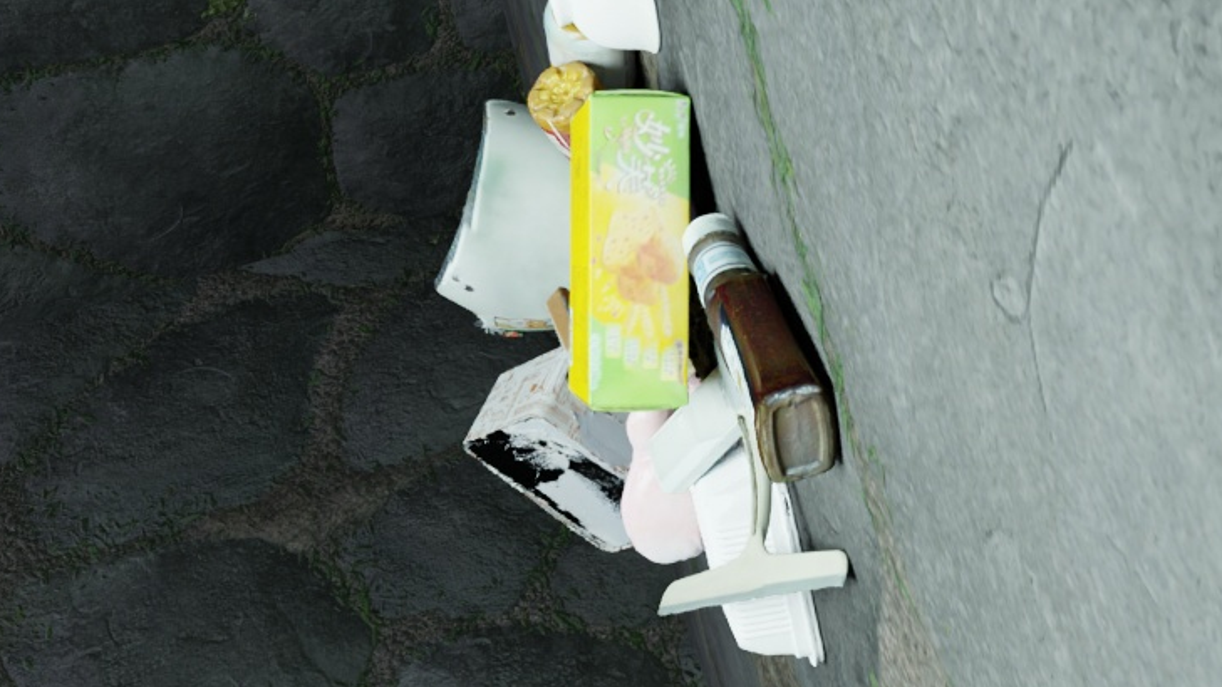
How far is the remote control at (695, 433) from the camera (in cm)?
109.5
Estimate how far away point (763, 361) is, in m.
0.860
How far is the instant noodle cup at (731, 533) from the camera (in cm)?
114.9
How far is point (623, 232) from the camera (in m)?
1.037
